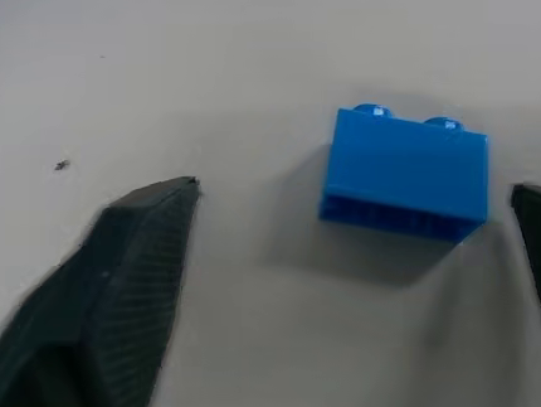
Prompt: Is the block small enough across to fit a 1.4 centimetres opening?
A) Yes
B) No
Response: B)

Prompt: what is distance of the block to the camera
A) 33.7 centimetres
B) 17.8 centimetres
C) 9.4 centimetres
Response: C)

